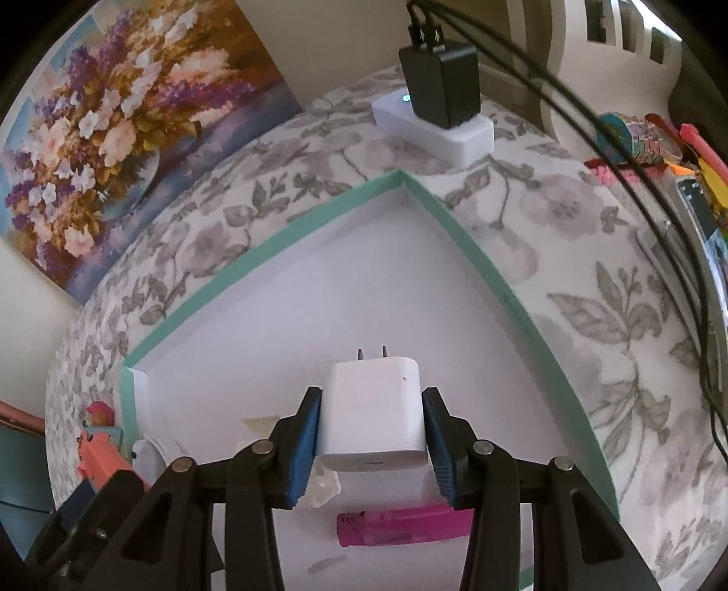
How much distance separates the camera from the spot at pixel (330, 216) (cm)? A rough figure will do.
17 cm.
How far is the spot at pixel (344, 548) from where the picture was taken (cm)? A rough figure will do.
12 cm.
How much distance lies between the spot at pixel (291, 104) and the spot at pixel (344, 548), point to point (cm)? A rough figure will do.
46 cm.
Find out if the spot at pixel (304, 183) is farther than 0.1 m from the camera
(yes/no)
Yes.
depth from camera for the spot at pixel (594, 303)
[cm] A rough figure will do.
13 cm.
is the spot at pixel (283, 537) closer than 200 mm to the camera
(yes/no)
Yes.
